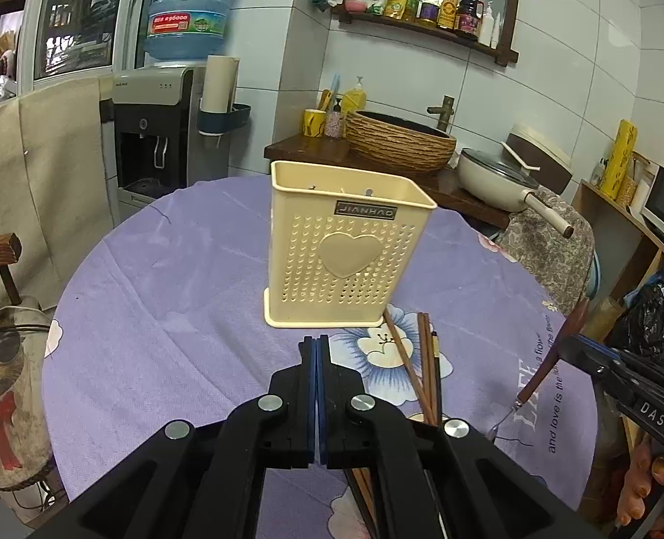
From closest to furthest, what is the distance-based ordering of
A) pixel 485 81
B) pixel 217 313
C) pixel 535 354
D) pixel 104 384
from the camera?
pixel 104 384 < pixel 217 313 < pixel 535 354 < pixel 485 81

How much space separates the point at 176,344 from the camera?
0.838ft

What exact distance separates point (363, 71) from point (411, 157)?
21.65 inches

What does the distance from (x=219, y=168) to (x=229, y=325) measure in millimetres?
822

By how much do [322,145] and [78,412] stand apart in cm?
101.6

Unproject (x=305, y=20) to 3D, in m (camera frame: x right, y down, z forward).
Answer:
(-0.076, -0.849, 0.755)

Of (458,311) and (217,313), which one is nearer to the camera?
(217,313)

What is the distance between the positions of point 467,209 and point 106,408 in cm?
91.3

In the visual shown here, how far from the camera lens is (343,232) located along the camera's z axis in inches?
9.72

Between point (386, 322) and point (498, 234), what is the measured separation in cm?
68.0

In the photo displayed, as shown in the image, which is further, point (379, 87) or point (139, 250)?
point (379, 87)

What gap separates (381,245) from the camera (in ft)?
0.861

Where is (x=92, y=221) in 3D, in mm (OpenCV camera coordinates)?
(-811, -164, 767)

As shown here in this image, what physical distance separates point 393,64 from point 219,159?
31.20 inches

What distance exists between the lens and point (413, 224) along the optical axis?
254 mm

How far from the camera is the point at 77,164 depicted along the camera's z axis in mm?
632

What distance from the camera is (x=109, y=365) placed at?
213mm

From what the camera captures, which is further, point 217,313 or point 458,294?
point 458,294

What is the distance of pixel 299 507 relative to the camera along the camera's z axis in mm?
165

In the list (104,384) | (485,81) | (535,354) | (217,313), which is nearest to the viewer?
(104,384)

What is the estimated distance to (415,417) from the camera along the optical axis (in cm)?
24.7

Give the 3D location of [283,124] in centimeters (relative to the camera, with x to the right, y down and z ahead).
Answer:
(-16.3, -50.7, 94.8)

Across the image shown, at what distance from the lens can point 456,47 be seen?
34.84 inches
